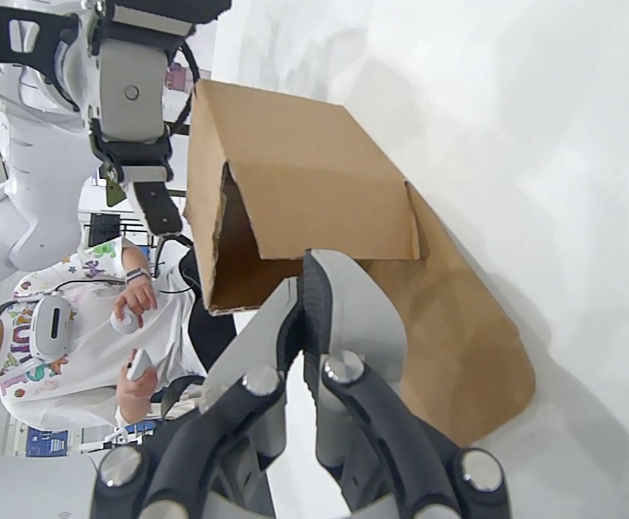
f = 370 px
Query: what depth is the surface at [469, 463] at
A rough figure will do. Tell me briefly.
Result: 7 centimeters from the camera.
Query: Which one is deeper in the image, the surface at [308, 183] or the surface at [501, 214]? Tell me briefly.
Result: Probably the surface at [308, 183].
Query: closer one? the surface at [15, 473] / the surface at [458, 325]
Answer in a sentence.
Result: Pretty sure it's the surface at [458, 325].
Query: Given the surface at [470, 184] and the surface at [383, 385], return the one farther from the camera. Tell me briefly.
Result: the surface at [470, 184]
